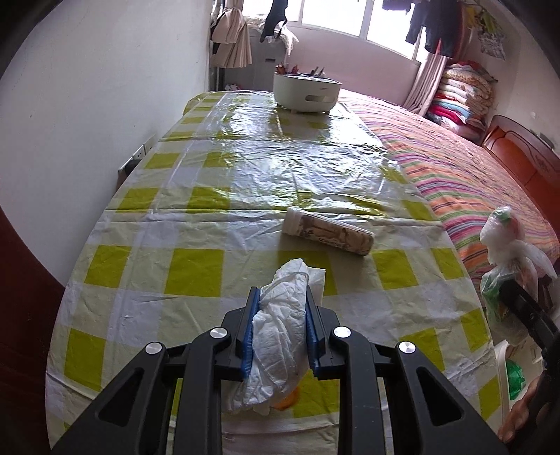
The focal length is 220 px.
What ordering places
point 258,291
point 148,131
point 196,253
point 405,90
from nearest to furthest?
point 258,291 < point 196,253 < point 148,131 < point 405,90

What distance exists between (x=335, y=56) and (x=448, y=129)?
1.583 metres

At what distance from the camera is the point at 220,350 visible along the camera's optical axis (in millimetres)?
72

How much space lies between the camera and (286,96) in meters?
0.540

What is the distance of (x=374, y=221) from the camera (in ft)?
0.937

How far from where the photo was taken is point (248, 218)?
260 mm

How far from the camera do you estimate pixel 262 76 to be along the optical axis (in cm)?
159.7

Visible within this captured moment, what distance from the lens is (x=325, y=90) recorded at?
529 millimetres

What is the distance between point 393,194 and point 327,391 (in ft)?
1.100

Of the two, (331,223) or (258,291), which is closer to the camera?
(258,291)

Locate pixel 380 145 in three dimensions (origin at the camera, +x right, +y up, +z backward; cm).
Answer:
(27.4, 25.0, -50.2)

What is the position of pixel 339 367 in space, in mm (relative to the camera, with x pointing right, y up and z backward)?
(21, -46, -64)

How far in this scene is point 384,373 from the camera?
2.45 inches

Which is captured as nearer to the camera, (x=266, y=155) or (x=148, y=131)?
(x=266, y=155)

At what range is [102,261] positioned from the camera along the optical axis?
0.617ft

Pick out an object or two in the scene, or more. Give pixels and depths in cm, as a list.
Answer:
- table (196, 224): 24.5 cm

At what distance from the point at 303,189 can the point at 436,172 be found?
16.95 inches

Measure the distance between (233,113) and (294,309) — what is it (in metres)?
0.587
